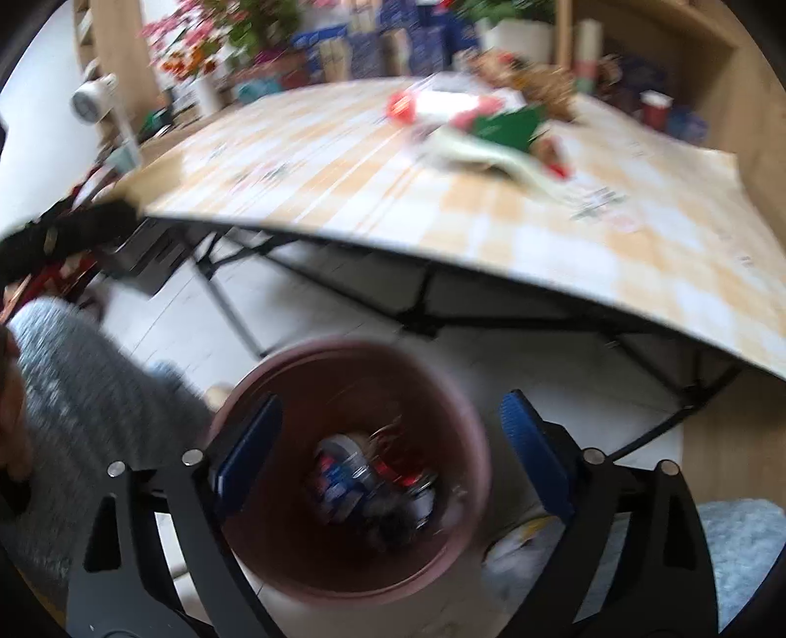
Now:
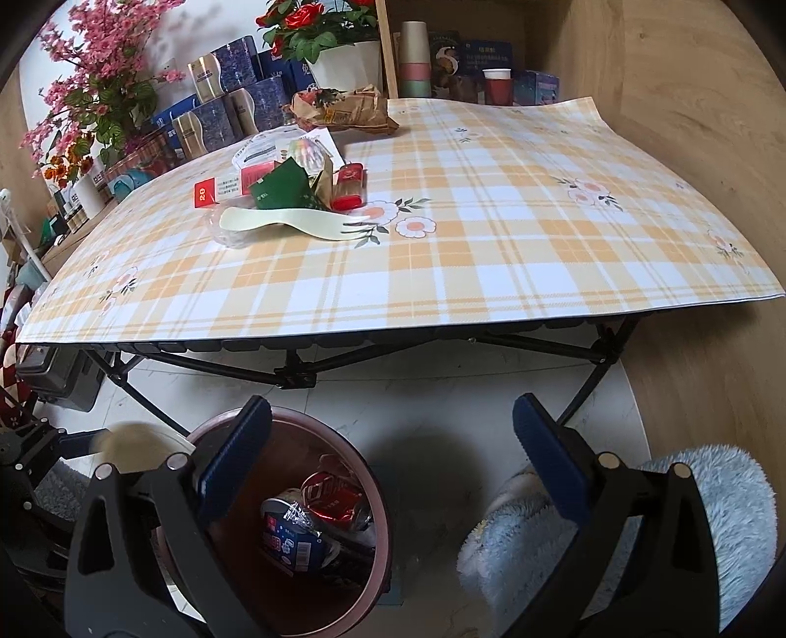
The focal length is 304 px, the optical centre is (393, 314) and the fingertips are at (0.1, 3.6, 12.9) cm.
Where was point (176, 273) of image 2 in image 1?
[350, 175]
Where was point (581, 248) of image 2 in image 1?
[737, 296]
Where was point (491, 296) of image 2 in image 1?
[687, 310]
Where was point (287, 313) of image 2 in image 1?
[517, 255]
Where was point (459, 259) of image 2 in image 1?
[662, 266]
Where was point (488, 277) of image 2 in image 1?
[685, 292]
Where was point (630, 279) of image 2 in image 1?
[762, 340]
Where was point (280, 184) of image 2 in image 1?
[516, 126]
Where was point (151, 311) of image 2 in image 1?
[316, 202]
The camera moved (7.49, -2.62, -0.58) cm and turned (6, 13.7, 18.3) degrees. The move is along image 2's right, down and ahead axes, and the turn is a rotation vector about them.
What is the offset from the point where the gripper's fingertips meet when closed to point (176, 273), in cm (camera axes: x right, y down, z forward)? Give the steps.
Match in image 1: (350, 175)
Lens distortion: too large to triangulate
Estimated depth ≈ 20.5 cm
Right of the camera ≈ -18.3 cm
Down from the camera ≈ -3.5 cm
Offset = (right, down, depth) − fingertips = (-18.3, -3.5, 20.5) − (0.1, 3.6, 12.9) = (-18.4, -7.1, 7.6) cm
Between the fingers? no
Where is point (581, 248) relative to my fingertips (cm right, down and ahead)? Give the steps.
Match in image 1: (737, 296)
Lens distortion: too large to triangulate
Estimated depth ≈ 16.9 cm
Right of the camera ≈ 12.4 cm
Down from the camera ≈ -4.4 cm
Offset = (right, down, depth) − fingertips = (12.4, -4.4, 16.9) − (0.1, 3.6, 12.9) = (12.3, -8.0, 4.0) cm
Between the fingers? no
